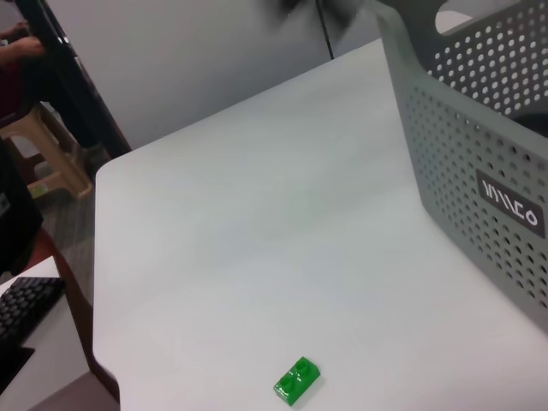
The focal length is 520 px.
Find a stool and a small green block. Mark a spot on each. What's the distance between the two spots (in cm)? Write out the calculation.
Stool: pixel (51, 153), depth ≈ 221.7 cm
Small green block: pixel (295, 378), depth ≈ 36.9 cm
Offset in the image plane ≈ 103.6 cm
Depth offset = 221.7 − 36.9 = 184.8 cm
Straight-line distance = √(offset in the image plane² + depth offset²) = √(103.6² + 184.8²) = 211.9 cm
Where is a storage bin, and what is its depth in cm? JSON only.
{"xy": [479, 163], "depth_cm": 31.2}
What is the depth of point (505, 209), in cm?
30.7
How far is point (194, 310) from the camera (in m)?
0.472
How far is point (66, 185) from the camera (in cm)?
232.7
